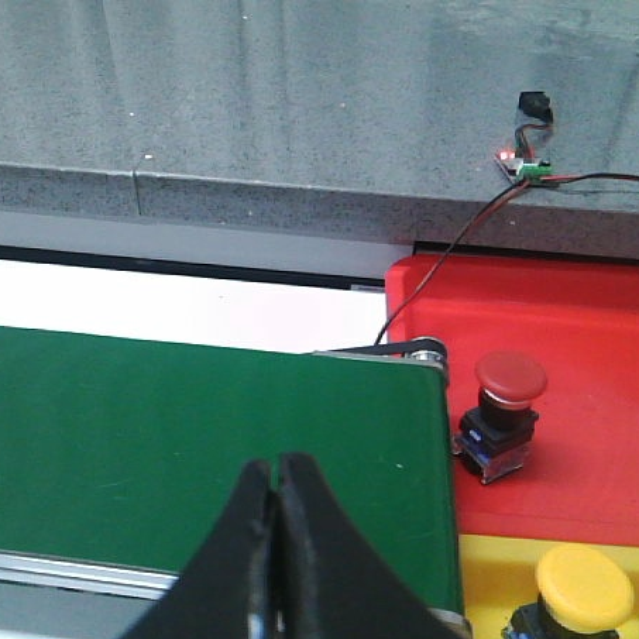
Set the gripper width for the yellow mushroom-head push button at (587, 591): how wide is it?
approx. 36 mm

